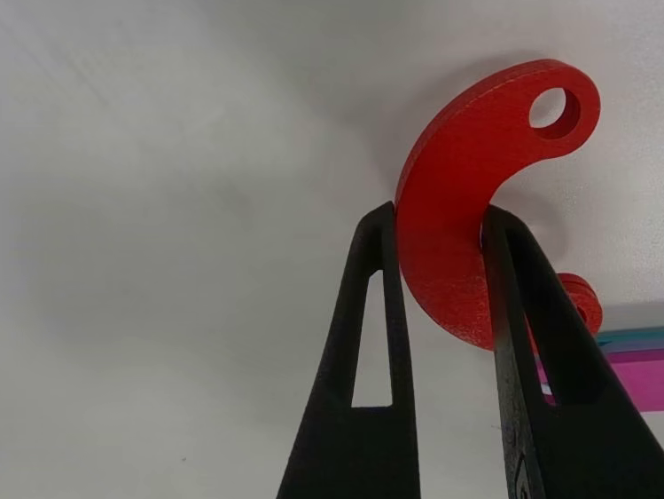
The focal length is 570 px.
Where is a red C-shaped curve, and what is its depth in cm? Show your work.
Position in the image: (479, 144)
Endpoints: (424, 308), (539, 60)
Size in the image = sqrt((539 - 424)**2 + (308 - 60)**2) = 273 px
True size ~ 6.1 cm
Distance = focal length * true size / size in the image = 570 * 6.1 / 273 = 12.7 cm
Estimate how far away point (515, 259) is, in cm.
11.7
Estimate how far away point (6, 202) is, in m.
0.18
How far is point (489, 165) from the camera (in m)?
0.12
